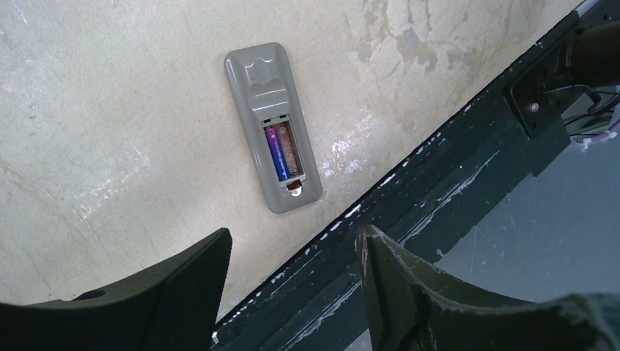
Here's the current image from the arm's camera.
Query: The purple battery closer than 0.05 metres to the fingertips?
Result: Nope.
